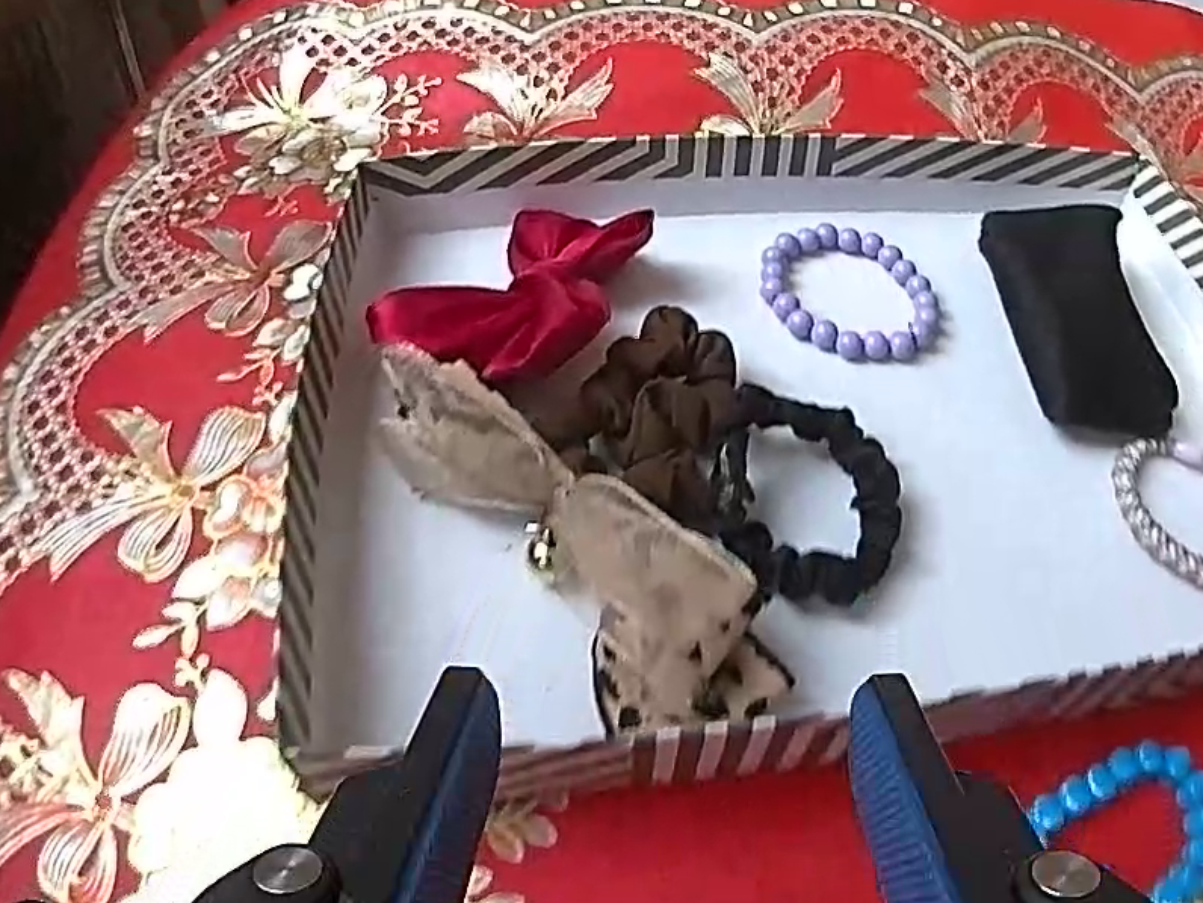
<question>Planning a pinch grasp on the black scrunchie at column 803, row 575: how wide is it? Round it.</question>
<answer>5 cm</answer>
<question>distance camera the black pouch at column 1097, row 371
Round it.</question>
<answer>28 cm</answer>
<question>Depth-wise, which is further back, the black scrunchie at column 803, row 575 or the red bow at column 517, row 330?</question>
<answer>the red bow</answer>
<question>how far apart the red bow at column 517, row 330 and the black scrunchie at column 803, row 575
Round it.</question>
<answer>11 cm</answer>
